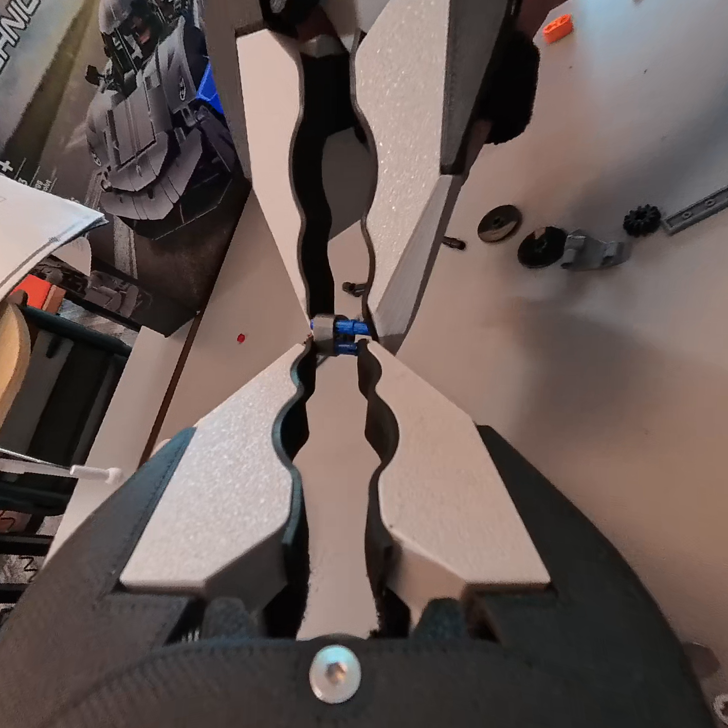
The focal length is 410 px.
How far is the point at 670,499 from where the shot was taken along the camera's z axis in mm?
153

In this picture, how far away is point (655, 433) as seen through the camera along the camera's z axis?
164 millimetres

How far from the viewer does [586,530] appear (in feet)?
0.235

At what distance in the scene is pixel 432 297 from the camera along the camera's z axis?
0.856 feet

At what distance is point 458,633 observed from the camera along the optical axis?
2.17 inches

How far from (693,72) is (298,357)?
0.241m

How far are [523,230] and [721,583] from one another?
0.586 feet

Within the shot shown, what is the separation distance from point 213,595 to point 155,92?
0.512m

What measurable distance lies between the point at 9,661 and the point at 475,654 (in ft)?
0.197

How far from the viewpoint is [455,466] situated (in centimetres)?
8.3

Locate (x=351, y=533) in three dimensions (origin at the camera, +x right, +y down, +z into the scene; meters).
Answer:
(-0.009, 0.097, 0.228)

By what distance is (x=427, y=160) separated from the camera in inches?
4.57

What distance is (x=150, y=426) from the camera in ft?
1.423

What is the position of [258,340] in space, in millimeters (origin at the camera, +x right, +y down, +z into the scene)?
(-97, -19, 365)

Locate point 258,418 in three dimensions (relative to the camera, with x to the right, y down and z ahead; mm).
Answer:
(-25, 13, 94)

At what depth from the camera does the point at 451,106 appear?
0.359 ft
